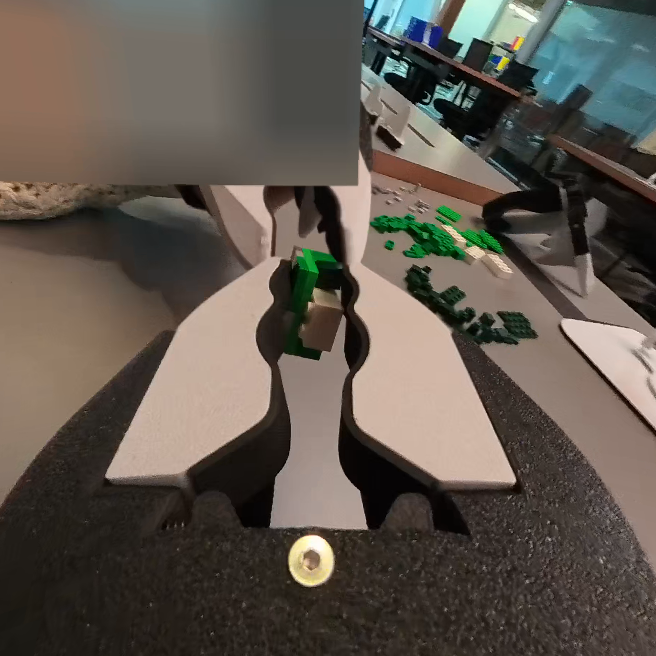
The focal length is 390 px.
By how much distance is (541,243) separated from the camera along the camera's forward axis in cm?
58.8

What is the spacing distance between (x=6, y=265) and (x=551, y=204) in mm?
566

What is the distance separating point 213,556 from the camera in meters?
0.05

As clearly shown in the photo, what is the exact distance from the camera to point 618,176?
5.046ft

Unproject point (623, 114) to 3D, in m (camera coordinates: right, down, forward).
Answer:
(3.020, -2.205, 3.876)

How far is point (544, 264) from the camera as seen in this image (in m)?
0.51

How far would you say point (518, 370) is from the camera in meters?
0.32

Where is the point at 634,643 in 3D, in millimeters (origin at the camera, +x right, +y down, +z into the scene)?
(36, 37, 51)

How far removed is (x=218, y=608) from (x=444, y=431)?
1.77 inches

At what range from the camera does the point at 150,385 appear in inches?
3.11

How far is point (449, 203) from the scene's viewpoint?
57.6 cm

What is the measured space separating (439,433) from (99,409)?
0.06m

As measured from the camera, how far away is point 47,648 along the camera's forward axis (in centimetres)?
4.4

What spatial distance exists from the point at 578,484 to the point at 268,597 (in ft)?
0.17

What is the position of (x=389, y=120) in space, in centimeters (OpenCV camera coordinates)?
(9.8, -33.4, 59.0)

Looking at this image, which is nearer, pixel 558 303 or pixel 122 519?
pixel 122 519

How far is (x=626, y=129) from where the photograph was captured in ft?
12.57

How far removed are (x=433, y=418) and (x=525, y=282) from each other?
0.45 metres

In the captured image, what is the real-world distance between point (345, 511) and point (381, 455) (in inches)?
4.84

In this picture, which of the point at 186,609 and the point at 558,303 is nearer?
the point at 186,609

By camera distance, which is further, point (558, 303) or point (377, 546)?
point (558, 303)
